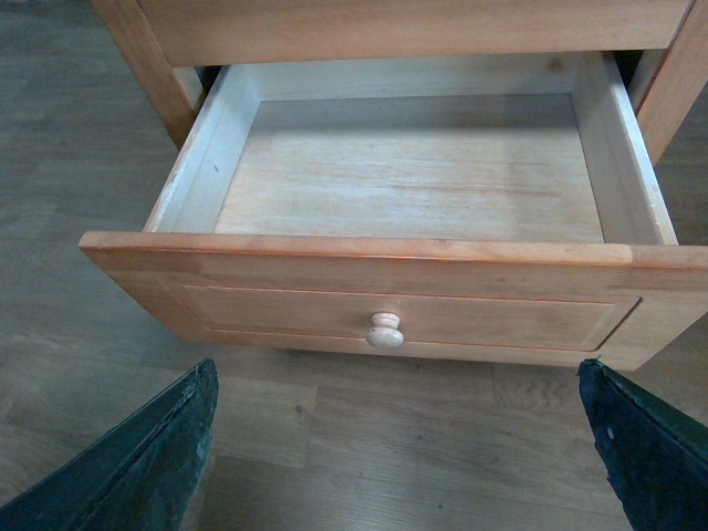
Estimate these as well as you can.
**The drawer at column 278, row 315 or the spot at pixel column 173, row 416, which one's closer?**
spot at pixel column 173, row 416

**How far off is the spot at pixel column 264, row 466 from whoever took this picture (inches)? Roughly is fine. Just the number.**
22

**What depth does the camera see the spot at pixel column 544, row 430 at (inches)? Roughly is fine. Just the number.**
22

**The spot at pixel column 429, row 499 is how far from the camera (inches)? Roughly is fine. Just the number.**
21

